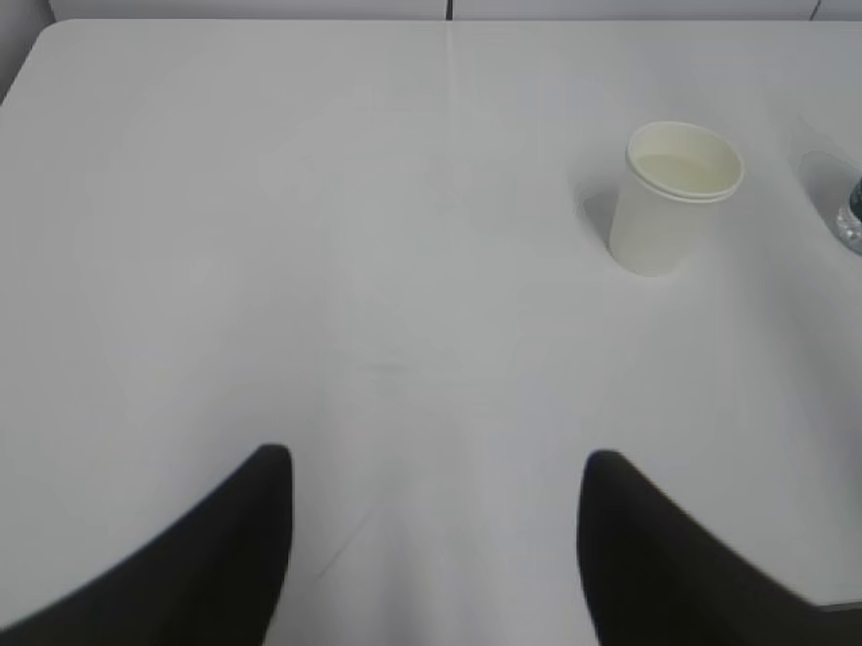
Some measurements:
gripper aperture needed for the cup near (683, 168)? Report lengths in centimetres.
5.7 centimetres

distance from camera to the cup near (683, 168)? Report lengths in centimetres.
43.4 centimetres

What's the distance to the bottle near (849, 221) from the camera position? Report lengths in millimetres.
476 millimetres

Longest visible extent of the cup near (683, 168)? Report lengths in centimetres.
9.8 centimetres

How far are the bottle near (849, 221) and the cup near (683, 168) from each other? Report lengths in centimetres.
14.3 centimetres

